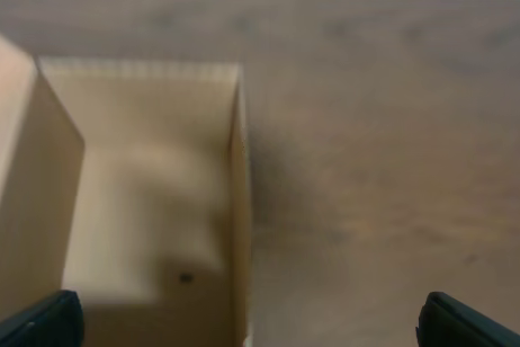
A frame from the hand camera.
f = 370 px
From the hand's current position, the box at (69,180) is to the left.
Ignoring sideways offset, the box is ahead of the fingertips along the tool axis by 19.3 centimeters.
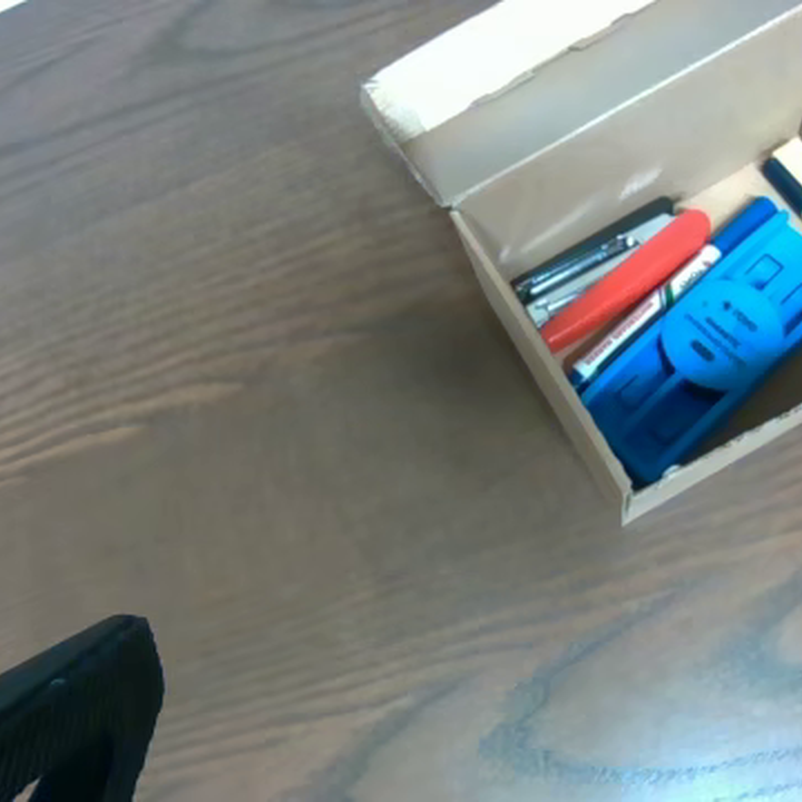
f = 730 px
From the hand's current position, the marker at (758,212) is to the right.
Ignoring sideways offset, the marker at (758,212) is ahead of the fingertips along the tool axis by 29.3 centimeters.
